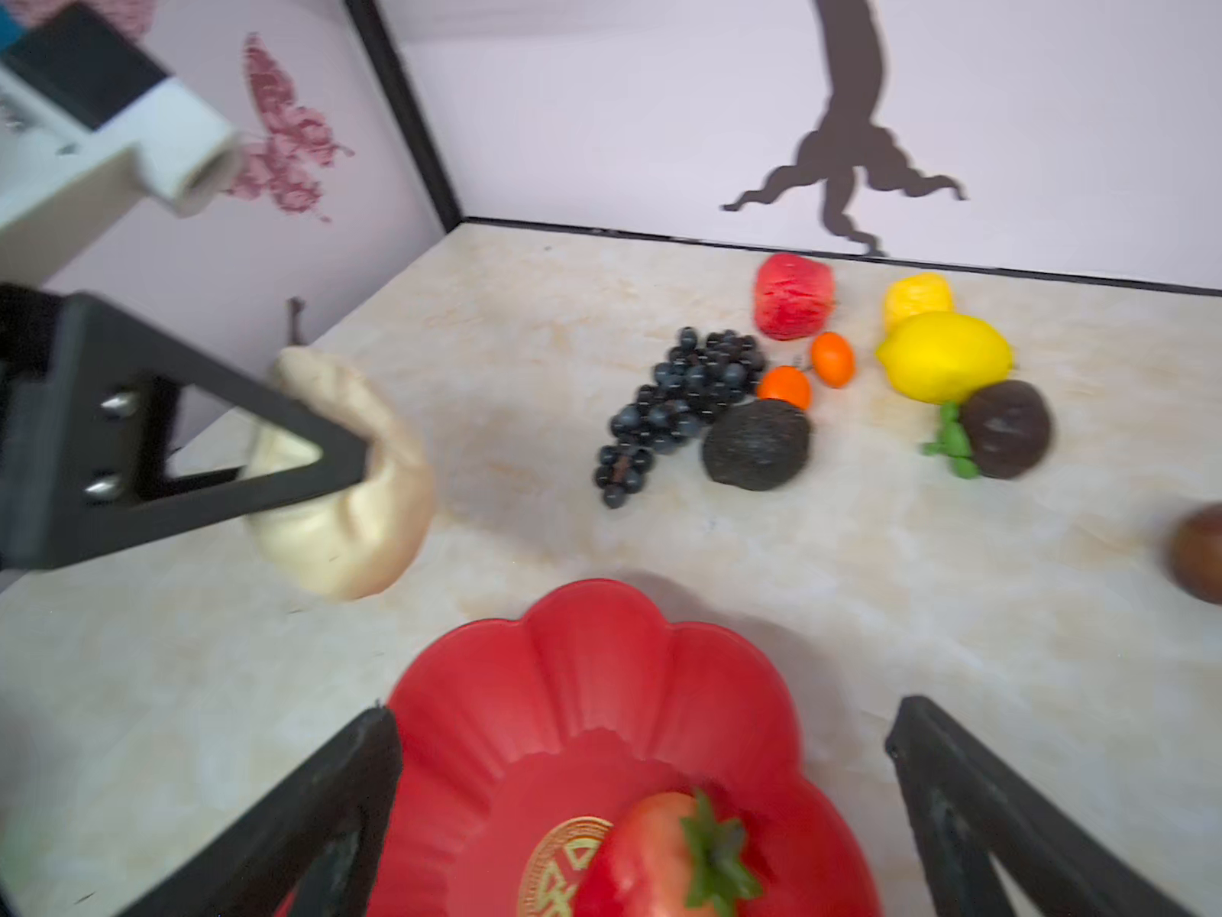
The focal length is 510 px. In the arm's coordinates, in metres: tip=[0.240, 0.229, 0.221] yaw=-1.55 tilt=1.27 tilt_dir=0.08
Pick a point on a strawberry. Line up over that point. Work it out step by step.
Strawberry: at (654, 857)
Spot straight below the gripper: (723, 884)
Offset right in the picture ~ -0.027 m
Offset up in the picture ~ 0.009 m
Picture right, in the arm's axes = (cos(yaw), sin(yaw)) = (cos(-1.55), sin(-1.55)) = (0.021, -1.000)
Picture up, in the arm's axes = (-sin(yaw), cos(yaw)) = (1.000, 0.021)
Move = offset right * picture right + offset up * picture up = -0.027 * (0.021, -1.000) + 0.009 * (1.000, 0.021) = (0.008, 0.027) m
New position = tip + move = (0.240, 0.229) + (0.008, 0.027) = (0.248, 0.256) m
Length of the move = sqrt(0.008**2 + 0.027**2) = 0.028 m
Lined up before the move (within 0.02 m)? 0.028 >= 0.02, so no
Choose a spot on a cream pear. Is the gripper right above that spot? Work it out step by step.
Cream pear: at (360, 540)
Spot straight below the gripper: (723, 884)
Offset right in the picture ~ -0.110 m
Offset up in the picture ~ 0.075 m
Picture right, in the arm's axes = (cos(yaw), sin(yaw)) = (cos(-1.55), sin(-1.55)) = (0.021, -1.000)
Picture up, in the arm's axes = (-sin(yaw), cos(yaw)) = (1.000, 0.021)
Move = offset right * picture right + offset up * picture up = -0.110 * (0.021, -1.000) + 0.075 * (1.000, 0.021) = (0.073, 0.112) m
New position = tip + move = (0.240, 0.229) + (0.073, 0.112) = (0.313, 0.341) m
Length of the move = sqrt(0.073**2 + 0.112**2) = 0.134 m
Lined up (within 0.02 m)? 0.134 >= 0.02, so no
